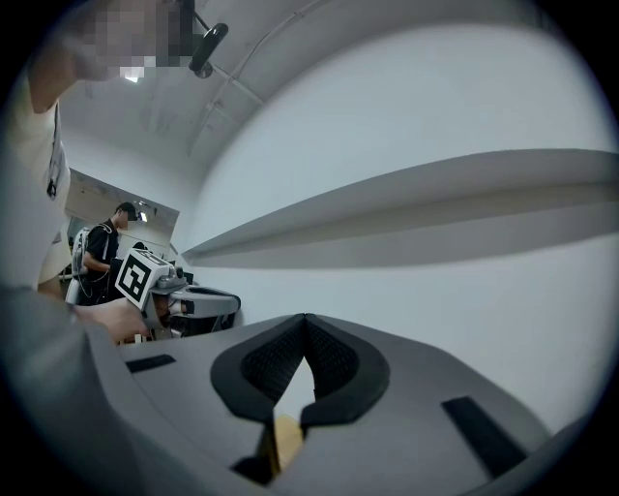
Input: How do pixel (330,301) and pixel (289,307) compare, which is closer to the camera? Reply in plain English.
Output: Measured from the camera, the closer of pixel (330,301) and pixel (289,307) is pixel (330,301).
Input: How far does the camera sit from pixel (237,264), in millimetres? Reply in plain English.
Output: In camera coordinates, pixel (237,264) has a depth of 869 mm.
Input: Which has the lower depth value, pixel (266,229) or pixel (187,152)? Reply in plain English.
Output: Of the two, pixel (266,229) and pixel (187,152), the one nearest the camera is pixel (266,229).
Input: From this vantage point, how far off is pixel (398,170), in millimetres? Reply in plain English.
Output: Pixel (398,170) sits 229 mm from the camera.
